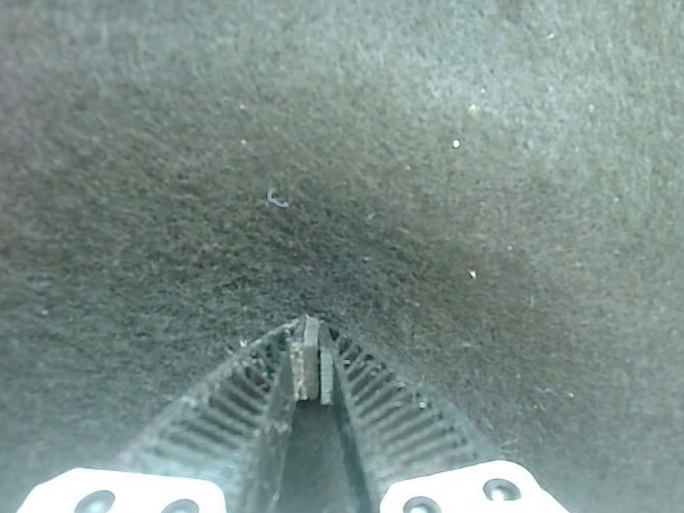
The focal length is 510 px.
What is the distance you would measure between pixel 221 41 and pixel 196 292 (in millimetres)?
57

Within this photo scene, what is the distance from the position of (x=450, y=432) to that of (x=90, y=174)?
0.299 ft

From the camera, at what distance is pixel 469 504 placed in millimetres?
74

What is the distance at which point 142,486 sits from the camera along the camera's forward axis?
7.5 centimetres

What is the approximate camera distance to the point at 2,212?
107mm

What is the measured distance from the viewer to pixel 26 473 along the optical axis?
0.371 feet

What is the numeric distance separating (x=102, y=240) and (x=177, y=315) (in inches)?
0.93

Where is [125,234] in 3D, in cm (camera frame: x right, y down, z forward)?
(-4.9, -0.5, 11.7)

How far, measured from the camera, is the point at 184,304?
123 mm

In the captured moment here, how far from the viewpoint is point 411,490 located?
3.01 inches

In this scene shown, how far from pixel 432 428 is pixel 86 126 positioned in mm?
93

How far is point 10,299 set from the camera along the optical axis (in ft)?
0.360

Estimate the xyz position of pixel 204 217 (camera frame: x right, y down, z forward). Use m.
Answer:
(-0.032, -0.009, 0.120)

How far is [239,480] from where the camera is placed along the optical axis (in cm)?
8.3

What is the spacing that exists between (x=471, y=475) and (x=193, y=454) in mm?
46

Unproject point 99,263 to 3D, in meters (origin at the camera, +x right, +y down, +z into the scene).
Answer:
(-0.054, 0.002, 0.116)

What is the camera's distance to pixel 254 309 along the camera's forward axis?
126mm
